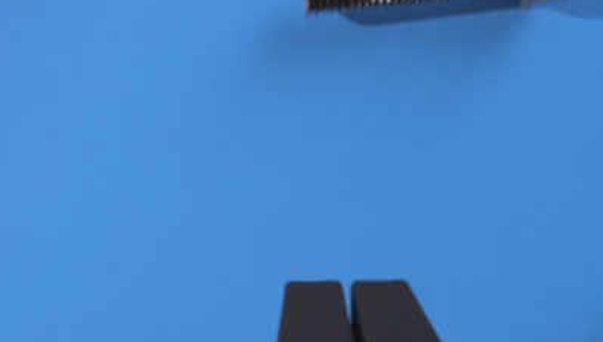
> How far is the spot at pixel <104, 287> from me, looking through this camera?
250 mm
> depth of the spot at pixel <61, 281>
249 mm
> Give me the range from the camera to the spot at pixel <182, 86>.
237 mm
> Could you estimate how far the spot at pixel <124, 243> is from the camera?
247 mm
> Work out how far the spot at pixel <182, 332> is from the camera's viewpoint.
254 mm
